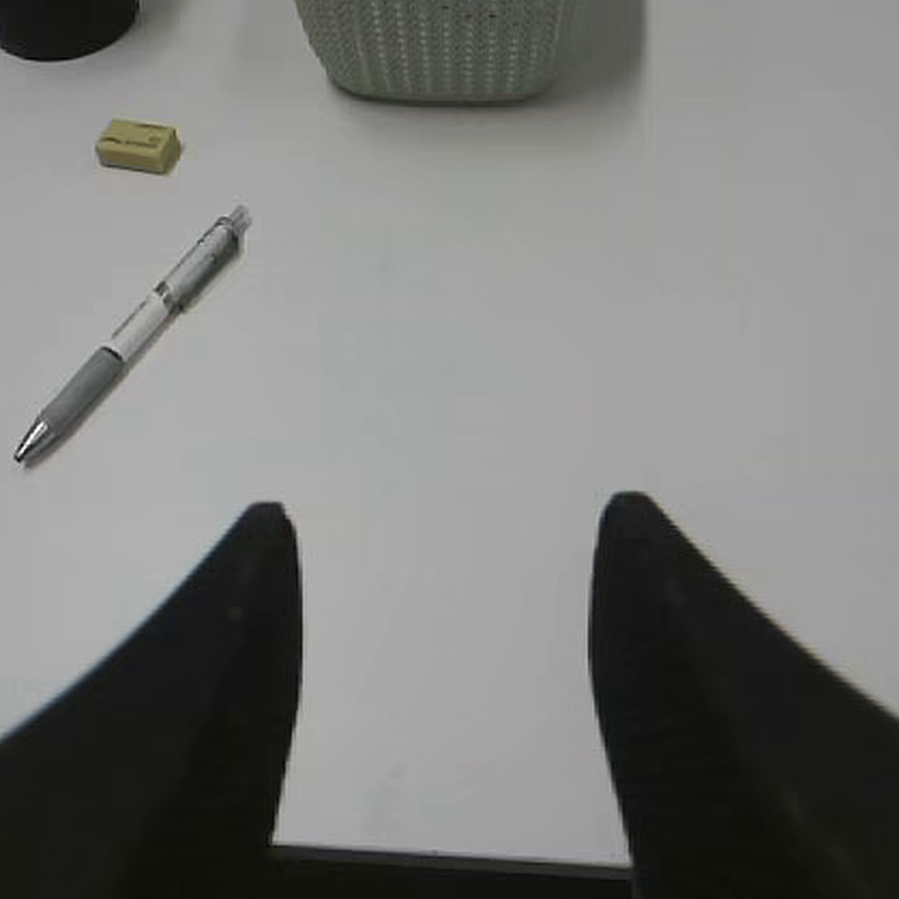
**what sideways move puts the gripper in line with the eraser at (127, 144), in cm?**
left: 14.2 cm

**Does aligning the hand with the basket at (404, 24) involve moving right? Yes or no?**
no

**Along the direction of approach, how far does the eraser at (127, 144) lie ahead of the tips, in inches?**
15.4 in

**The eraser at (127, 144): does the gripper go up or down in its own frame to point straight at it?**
down

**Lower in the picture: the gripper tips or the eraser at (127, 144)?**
the gripper tips

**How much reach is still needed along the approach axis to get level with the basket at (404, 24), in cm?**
39.7 cm

